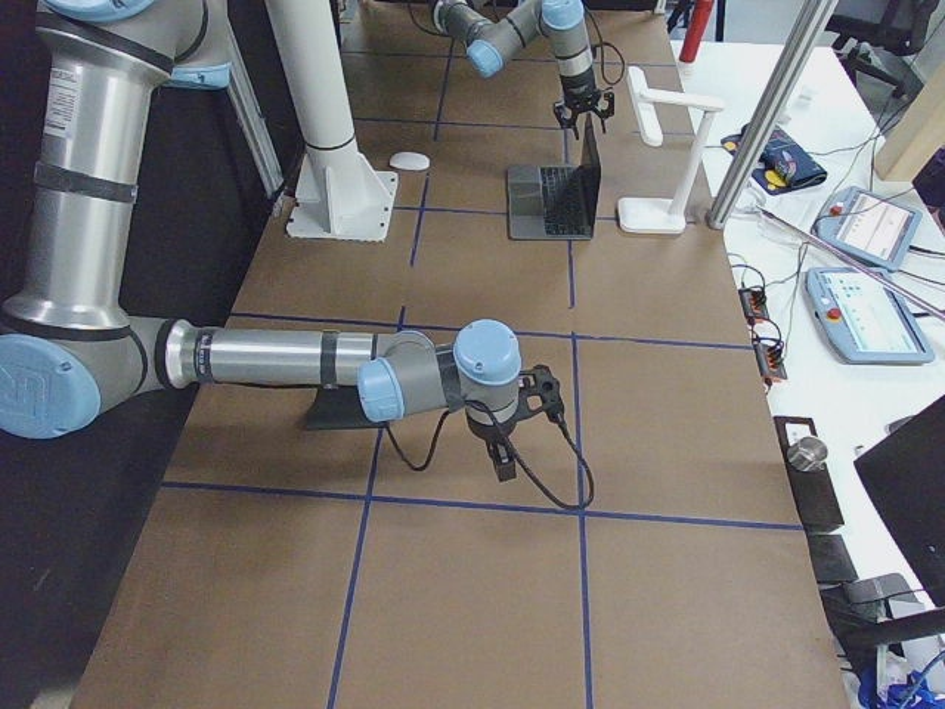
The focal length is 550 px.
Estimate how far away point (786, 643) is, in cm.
88.5
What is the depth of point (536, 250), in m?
1.395
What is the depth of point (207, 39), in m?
0.637
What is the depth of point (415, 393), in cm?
63.1
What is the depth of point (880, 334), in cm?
134.4
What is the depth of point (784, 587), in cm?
93.3
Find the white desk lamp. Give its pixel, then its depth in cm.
(668, 214), 144.2 cm
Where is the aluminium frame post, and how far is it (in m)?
(759, 142), 1.224 m
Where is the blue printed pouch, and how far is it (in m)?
(783, 163), 1.719 m
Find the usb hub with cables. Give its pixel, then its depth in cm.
(753, 297), 139.3 cm
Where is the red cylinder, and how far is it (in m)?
(697, 24), 1.998 m
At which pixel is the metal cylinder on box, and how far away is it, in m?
(808, 454), 1.082 m
